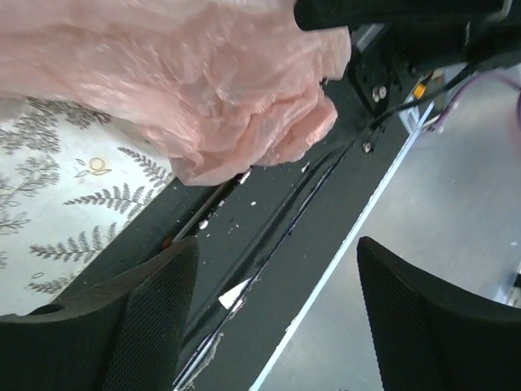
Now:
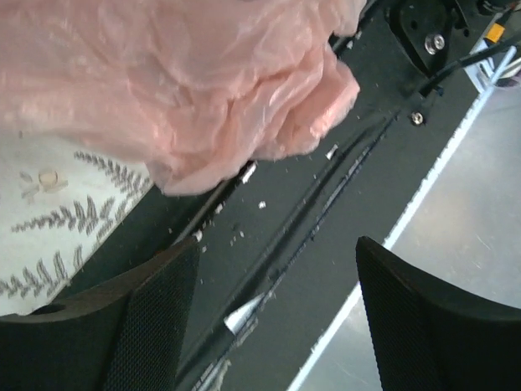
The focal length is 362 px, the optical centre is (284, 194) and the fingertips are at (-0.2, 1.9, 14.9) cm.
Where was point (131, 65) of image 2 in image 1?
[186, 83]
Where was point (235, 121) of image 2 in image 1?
[253, 130]
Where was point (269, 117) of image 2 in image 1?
[280, 128]
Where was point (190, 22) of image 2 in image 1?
[241, 58]
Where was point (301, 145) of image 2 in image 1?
[295, 153]
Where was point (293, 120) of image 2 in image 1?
[291, 133]
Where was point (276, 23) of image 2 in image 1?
[298, 65]
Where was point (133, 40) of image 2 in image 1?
[194, 66]
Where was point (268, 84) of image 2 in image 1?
[280, 106]
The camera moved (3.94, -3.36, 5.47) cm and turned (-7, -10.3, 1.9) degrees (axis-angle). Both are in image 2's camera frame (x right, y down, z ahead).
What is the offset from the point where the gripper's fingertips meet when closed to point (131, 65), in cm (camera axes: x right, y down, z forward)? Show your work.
Match in image 1: (186, 83)
Lens distortion: small
With the camera's turn undone = (186, 83) rotated by (7, 10.3, -1.9) degrees = (246, 39)
Shift in x = 246 − 131 = 115 px
Pixels from centre = 246 − 284 = -38 px
Depth = (focal length × move right − pixels from centre × move ahead) ÷ shift = (362 × 3.94 − (-38) × 5.47) ÷ 115 = (1426.28 − (-207.86)) ÷ 115 = 1634.14 ÷ 115 = 14.2 cm
Right of the camera = (x − centre x) × depth ÷ focal length = (131 − 284) × 14.2 ÷ 362 = -6.0 cm
Down from the camera = (y − centre y) × depth ÷ focal length = (65 − 194) × 14.2 ÷ 362 = -5.1 cm
From the fingertips = (right, down, depth) − fingertips = (-6.0, -5.1, 14.2) − (-0.2, 1.9, 14.9) = (-5.8, -7.0, -0.7) cm
Between the fingers? no
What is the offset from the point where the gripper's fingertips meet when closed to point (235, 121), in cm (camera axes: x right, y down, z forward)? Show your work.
Match in image 1: (253, 130)
Lens distortion: small
With the camera's turn undone = (253, 130) rotated by (7, 10.3, -1.9) degrees = (315, 83)
Shift in x = 315 − 235 = 80 px
Pixels from centre = 315 − 284 = 31 px
Depth = (focal length × move right − pixels from centre × move ahead) ÷ shift = (362 × 3.94 − 31 × 5.47) ÷ 80 = (1426.28 − 169.57) ÷ 80 = 1256.71 ÷ 80 = 15.7 cm
Right of the camera = (x − centre x) × depth ÷ focal length = (235 − 284) × 15.7 ÷ 362 = -2.1 cm
Down from the camera = (y − centre y) × depth ÷ focal length = (121 − 194) × 15.7 ÷ 362 = -3.2 cm
From the fingertips = (right, down, depth) − fingertips = (-2.1, -3.2, 15.7) − (-0.2, 1.9, 14.9) = (-1.9, -5.1, 0.8) cm
Between the fingers? no
